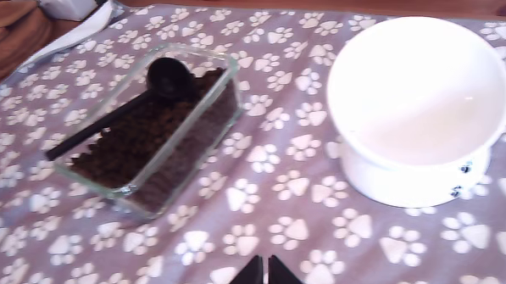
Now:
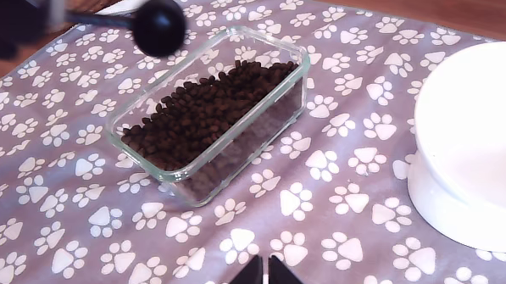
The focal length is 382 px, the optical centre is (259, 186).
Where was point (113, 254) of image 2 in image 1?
[75, 279]
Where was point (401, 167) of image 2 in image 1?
[333, 147]
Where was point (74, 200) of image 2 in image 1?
[32, 235]
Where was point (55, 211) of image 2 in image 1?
[16, 249]
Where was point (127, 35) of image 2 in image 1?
[68, 69]
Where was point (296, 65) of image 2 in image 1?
[224, 70]
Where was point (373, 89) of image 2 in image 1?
[301, 81]
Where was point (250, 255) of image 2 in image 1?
[206, 253]
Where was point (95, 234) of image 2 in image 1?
[56, 263]
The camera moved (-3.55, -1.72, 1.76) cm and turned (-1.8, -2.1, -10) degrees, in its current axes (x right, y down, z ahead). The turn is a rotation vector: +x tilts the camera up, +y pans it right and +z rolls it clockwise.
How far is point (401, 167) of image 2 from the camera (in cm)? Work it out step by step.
Match in image 1: (333, 147)
Lens distortion: small
With the camera's turn undone = (333, 147) rotated by (1.8, 2.1, 10) degrees = (355, 149)
Parallax in x = 355 - 401 = -46 px
Pixels from centre = 355 - 259 = 96 px
Depth = (focal length * move right - pixels from centre * move ahead) / parallax = (382 * (-3.55) - 96 * 1.76) / (-46) = (-1356.1 - 168.96) / (-46) = -1525.06 / (-46) = 33.2 cm
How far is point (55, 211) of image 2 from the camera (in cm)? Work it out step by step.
Match in image 1: (16, 249)
Lens distortion: small
With the camera's turn undone = (16, 249) rotated by (1.8, 2.1, 10) degrees = (30, 195)
Parallax in x = 30 - 55 = -25 px
Pixels from centre = 30 - 259 = -229 px
Depth = (focal length * move right - pixels from centre * move ahead) / parallax = (382 * (-3.55) - (-229) * 1.76) / (-25) = (-1356.1 - (-403.04)) / (-25) = -953.06 / (-25) = 38.1 cm
